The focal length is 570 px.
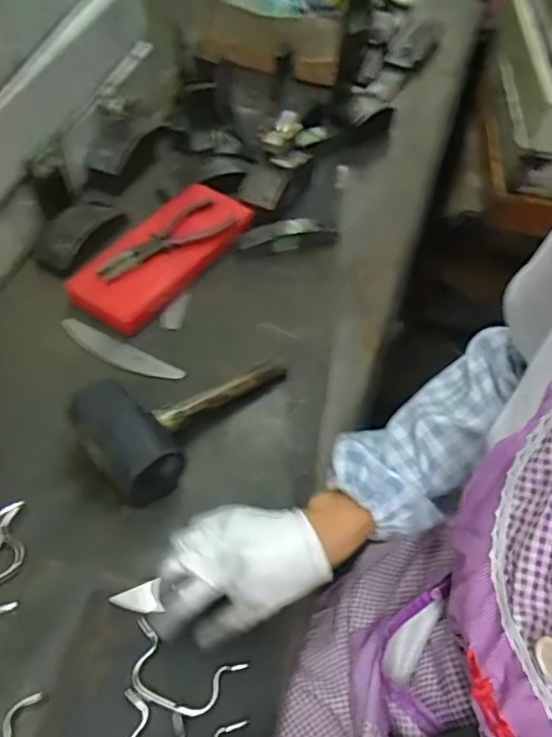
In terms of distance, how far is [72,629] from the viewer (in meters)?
0.458

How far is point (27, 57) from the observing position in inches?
27.12

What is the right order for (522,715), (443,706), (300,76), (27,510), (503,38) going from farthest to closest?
(503,38)
(300,76)
(27,510)
(443,706)
(522,715)

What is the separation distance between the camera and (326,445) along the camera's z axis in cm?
59.6

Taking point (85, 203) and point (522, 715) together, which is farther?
point (85, 203)

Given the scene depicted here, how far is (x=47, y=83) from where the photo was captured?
728 mm

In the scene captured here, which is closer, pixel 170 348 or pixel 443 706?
pixel 443 706

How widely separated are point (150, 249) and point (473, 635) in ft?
1.878

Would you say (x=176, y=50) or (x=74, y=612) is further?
(x=176, y=50)

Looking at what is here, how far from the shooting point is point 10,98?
0.658 meters

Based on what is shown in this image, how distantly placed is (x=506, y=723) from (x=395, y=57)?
1.168 metres

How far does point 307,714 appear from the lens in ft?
1.571

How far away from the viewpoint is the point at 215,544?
1.343 ft

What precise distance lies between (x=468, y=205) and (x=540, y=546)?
4.064ft

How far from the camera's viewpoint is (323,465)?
582mm

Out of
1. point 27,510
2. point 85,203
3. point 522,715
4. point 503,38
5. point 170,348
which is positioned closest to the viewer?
point 522,715

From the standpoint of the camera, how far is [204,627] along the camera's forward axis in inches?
16.32

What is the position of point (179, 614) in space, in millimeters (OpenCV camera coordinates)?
(-73, 185, 404)

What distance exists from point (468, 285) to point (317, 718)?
1.601 meters

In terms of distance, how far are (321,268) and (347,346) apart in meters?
0.136

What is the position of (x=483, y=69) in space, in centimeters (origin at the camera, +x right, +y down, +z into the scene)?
(50.7, -71.2, 152.6)

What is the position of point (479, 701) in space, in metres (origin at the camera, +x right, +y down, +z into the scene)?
(0.106, 0.174, 0.276)

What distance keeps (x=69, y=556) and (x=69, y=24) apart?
636mm
